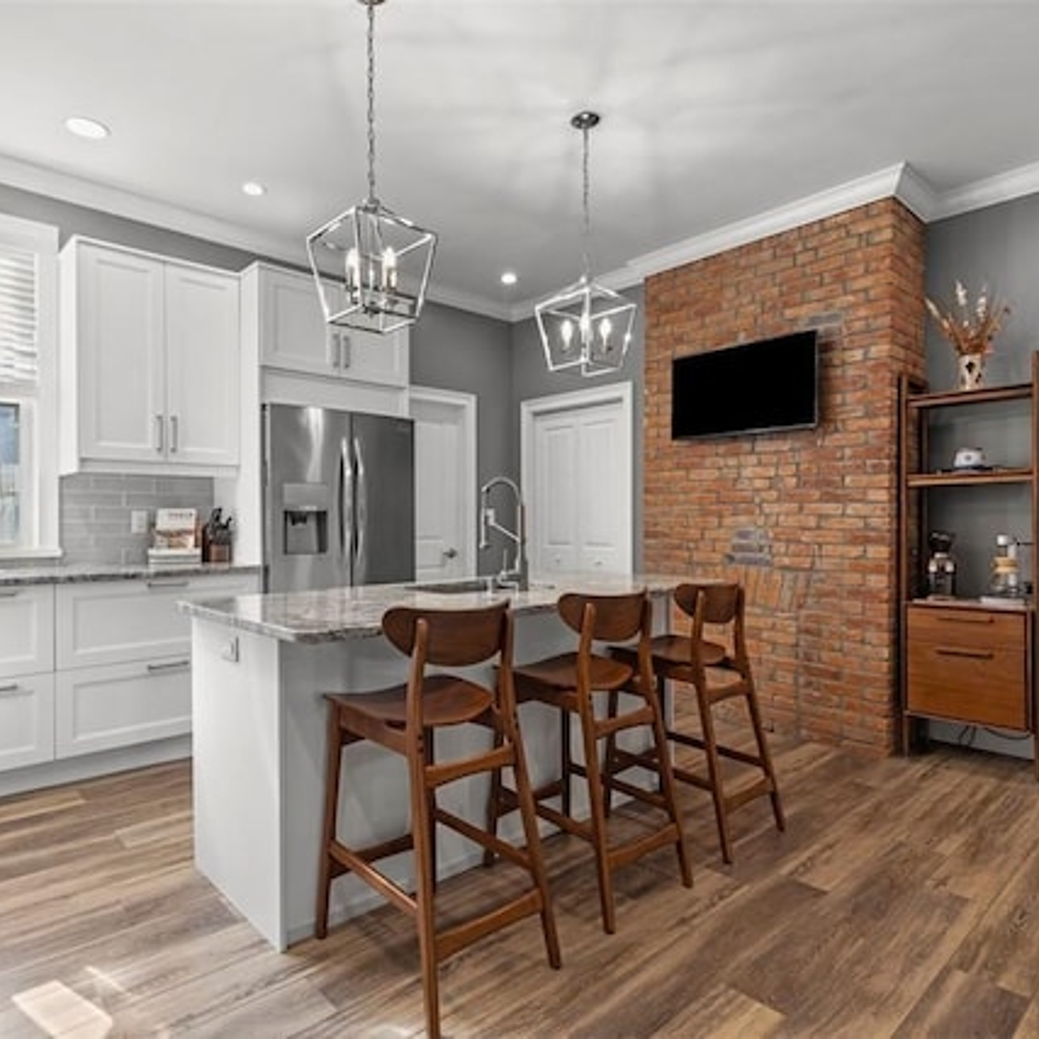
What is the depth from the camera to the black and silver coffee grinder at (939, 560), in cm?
356.6
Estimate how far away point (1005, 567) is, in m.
3.369
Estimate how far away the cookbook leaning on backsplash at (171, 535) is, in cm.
378.3
